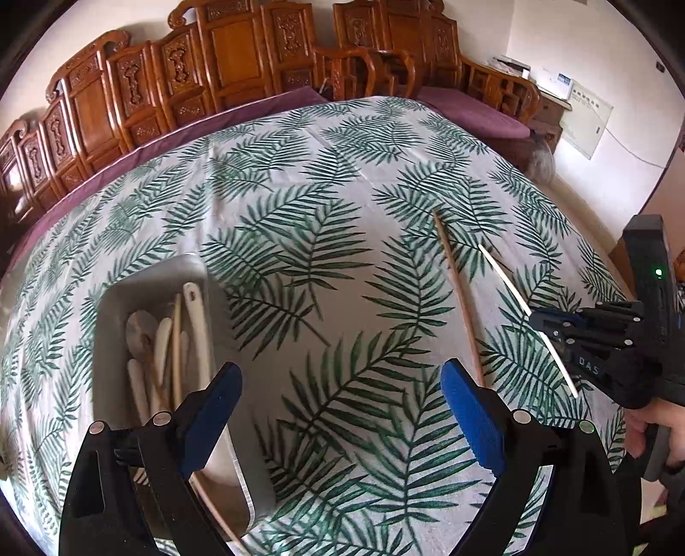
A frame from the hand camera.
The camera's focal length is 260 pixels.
Q: Say the depth of the surface at 305,465. In centimeters, please. Roughly is fine. Number only.
A: 15
Q: Say the depth of the surface at 435,116. In centimeters, please. Roughly is fine. Number only.
A: 47
Q: Say the depth of the surface at 350,371. In centimeters, please. Roughly is fine. Number only.
A: 19
Q: Say the depth of the surface at 507,247. In centimeters, please. Roughly is fine. Number only.
A: 26
